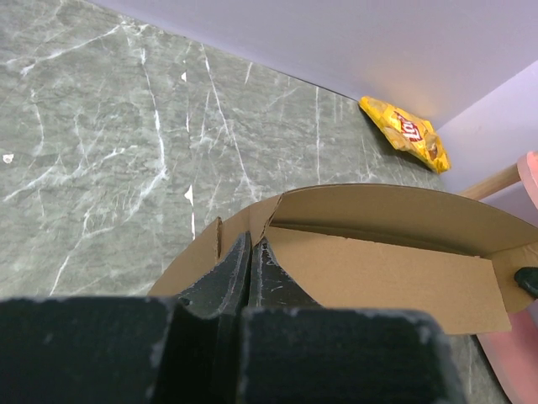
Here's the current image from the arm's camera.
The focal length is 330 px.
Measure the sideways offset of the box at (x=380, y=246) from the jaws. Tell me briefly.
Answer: It comes to 8.4cm right.
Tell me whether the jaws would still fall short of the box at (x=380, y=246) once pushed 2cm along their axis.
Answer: yes
